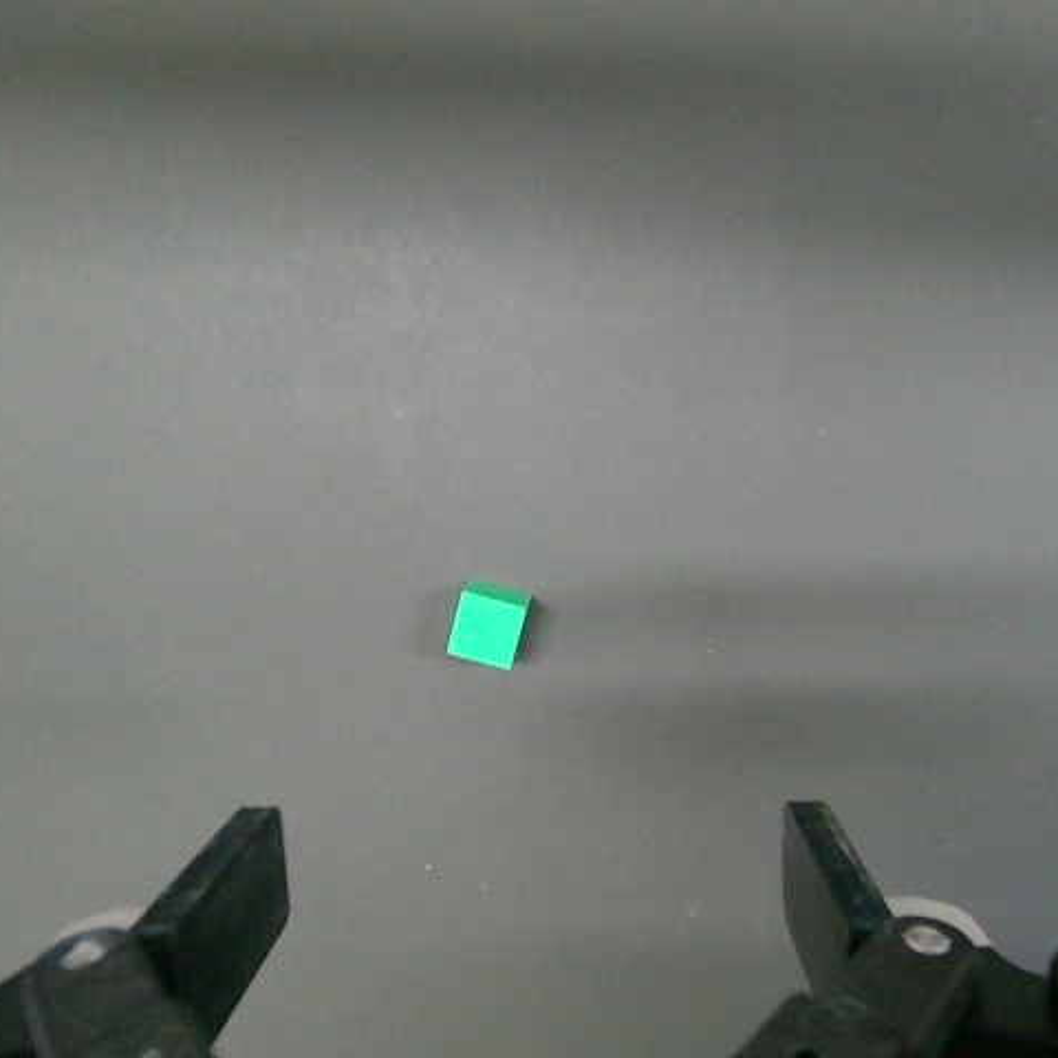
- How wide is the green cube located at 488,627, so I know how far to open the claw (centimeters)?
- roughly 4 centimeters
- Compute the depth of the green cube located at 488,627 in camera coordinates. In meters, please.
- Somewhere near 0.46 meters.
